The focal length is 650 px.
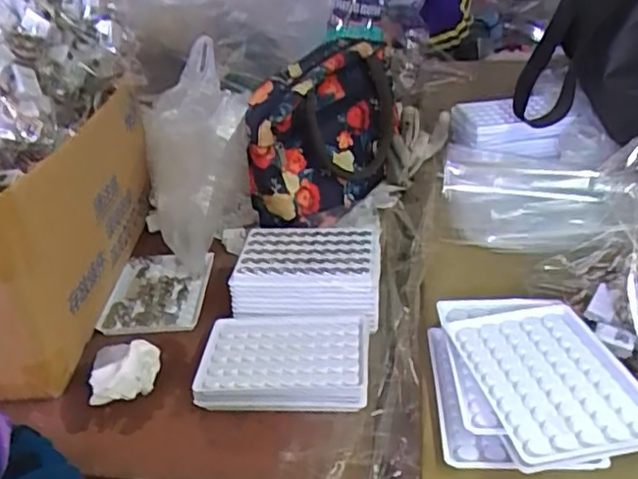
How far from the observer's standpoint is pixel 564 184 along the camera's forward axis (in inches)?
25.18

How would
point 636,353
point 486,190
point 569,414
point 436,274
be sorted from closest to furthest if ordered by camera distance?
1. point 569,414
2. point 636,353
3. point 436,274
4. point 486,190

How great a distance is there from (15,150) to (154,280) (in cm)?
18.7

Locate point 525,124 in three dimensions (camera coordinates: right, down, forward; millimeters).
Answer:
(229, -128, 714)

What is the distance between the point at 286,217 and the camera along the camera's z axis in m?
0.640

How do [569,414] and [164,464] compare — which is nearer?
[569,414]

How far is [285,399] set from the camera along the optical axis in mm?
477

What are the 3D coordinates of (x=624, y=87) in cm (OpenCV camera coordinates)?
(29.6, -14.7, 62.5)

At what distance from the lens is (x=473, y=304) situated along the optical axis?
47.4cm

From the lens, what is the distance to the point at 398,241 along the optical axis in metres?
0.651

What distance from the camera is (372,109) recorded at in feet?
2.414

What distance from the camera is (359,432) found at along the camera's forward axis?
463mm

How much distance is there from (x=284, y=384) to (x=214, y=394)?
0.052 metres

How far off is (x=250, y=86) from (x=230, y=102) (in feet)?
0.690

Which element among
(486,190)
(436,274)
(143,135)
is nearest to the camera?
(436,274)

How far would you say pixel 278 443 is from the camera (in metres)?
0.457

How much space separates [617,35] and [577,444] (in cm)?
43.6

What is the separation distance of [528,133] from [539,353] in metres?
0.369

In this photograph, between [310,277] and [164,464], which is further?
[310,277]

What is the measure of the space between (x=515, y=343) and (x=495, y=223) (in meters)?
0.215

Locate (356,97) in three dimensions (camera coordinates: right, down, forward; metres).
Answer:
(0.044, -0.163, 0.744)

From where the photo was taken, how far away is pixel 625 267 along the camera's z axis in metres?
0.425

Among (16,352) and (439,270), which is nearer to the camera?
(16,352)
